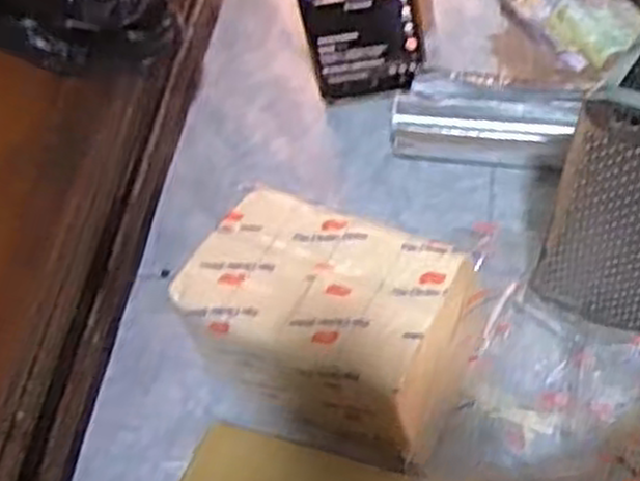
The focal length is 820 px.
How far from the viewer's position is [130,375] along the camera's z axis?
501 mm

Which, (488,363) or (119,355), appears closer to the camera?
(488,363)

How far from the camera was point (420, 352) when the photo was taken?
0.386m

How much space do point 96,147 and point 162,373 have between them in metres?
0.130

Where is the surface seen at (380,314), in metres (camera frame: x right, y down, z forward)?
(0.030, 0.036, 0.399)

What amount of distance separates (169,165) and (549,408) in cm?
30.6

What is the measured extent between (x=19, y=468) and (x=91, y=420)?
0.077 metres

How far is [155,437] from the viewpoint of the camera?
18.59 inches

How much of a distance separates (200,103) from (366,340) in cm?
29.6

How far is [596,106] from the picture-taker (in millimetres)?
346

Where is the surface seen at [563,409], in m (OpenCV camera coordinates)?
(0.130, 0.091, 0.423)

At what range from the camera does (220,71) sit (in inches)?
25.48

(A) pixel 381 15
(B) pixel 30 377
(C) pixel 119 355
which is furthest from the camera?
(A) pixel 381 15

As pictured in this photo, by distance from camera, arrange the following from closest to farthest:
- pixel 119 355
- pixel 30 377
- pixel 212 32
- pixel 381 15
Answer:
pixel 30 377
pixel 119 355
pixel 381 15
pixel 212 32

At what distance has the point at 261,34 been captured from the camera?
0.665 m

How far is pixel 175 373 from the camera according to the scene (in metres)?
0.493

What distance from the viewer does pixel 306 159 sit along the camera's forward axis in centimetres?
57.3

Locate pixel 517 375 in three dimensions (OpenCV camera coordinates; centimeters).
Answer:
(11.0, 7.5, 44.6)

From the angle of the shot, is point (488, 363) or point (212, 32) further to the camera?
point (212, 32)

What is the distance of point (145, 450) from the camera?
46.8 centimetres

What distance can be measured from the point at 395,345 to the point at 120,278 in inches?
7.75

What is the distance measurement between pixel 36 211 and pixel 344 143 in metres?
0.197
